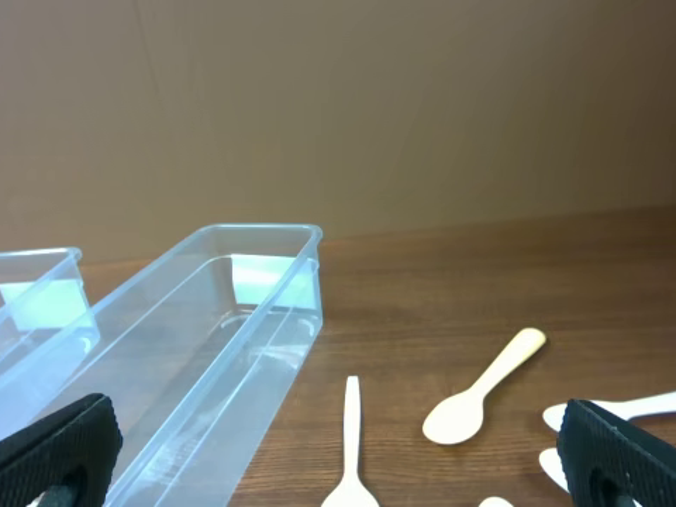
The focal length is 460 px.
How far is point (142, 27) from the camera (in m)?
0.504
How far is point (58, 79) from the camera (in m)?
0.529
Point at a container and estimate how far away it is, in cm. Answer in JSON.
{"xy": [190, 345], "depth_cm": 42.5}
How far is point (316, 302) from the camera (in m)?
0.426
